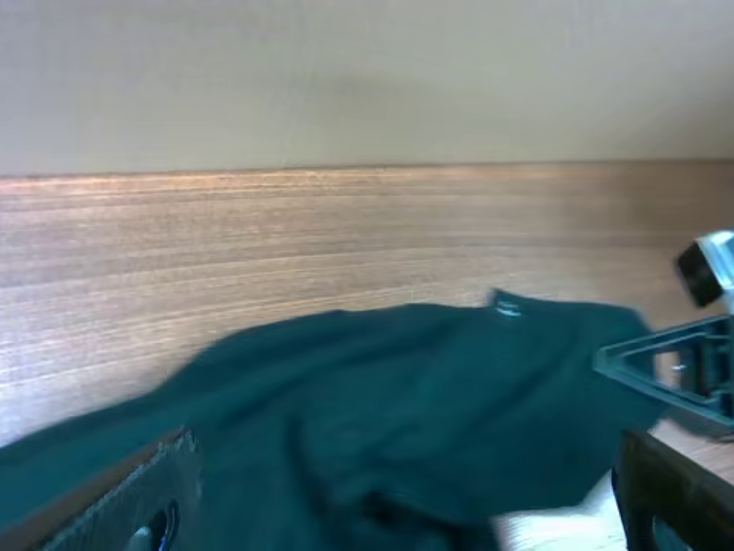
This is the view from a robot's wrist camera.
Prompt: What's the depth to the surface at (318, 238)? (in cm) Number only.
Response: 47.6

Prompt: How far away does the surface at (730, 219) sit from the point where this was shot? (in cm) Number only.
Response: 65.8

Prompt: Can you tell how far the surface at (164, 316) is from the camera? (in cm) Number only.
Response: 41.0

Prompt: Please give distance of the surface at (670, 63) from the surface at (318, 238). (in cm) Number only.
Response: 38.6

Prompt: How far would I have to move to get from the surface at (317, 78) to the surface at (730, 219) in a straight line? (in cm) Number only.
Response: 61.9

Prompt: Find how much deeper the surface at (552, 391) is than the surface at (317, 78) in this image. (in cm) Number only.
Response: 6.0

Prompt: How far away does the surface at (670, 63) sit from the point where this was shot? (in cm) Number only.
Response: 46.2

